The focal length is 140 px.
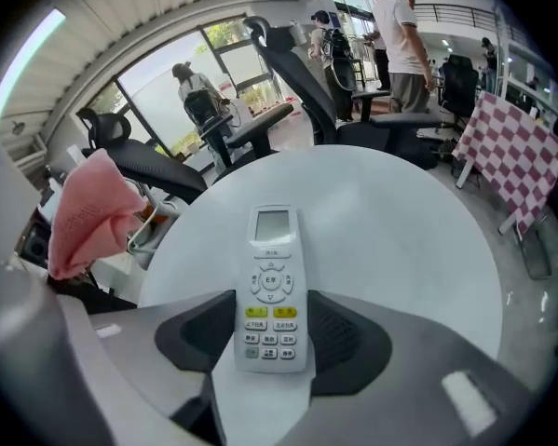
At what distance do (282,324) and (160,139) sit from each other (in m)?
3.326

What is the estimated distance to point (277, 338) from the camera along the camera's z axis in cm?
7.6

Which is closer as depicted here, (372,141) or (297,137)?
(372,141)

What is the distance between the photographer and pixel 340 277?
0.373ft

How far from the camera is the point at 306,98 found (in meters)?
0.405

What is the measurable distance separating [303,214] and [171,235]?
0.854 ft

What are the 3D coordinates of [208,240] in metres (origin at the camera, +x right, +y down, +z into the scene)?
(-0.106, 0.027, 0.196)

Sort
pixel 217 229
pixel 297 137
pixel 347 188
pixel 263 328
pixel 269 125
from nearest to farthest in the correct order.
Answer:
pixel 263 328 < pixel 347 188 < pixel 217 229 < pixel 269 125 < pixel 297 137

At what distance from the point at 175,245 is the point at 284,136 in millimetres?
2512

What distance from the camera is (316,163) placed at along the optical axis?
21.8 centimetres

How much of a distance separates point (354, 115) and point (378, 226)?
3.039 m

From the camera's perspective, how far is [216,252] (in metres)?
0.177

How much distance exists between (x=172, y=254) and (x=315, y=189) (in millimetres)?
256

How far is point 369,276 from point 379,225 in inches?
2.13

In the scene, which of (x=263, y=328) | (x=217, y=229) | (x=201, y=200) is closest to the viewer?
(x=263, y=328)

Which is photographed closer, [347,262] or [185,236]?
[347,262]

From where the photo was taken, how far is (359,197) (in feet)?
0.508

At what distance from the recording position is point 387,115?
0.322 meters

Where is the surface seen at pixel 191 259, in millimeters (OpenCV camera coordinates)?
(-131, 55, 185)

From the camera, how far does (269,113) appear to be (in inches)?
14.50

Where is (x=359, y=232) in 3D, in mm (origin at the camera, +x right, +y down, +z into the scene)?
(82, 9, 133)

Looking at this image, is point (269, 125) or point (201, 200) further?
point (269, 125)

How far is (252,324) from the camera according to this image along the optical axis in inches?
3.23
